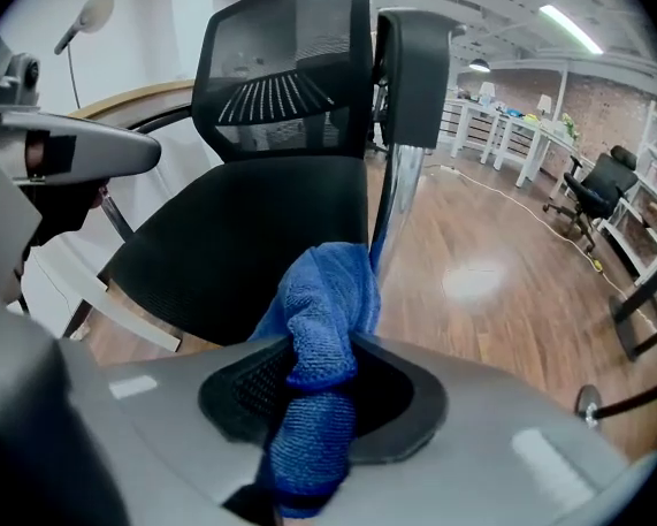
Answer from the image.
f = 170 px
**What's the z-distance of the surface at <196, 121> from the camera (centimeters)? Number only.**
33.3

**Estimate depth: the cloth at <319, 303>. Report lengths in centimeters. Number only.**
10.6

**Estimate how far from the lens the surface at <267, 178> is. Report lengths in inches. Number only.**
14.3

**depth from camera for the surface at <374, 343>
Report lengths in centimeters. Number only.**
9.0

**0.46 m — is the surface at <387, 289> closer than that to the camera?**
no

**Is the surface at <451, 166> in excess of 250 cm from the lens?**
no

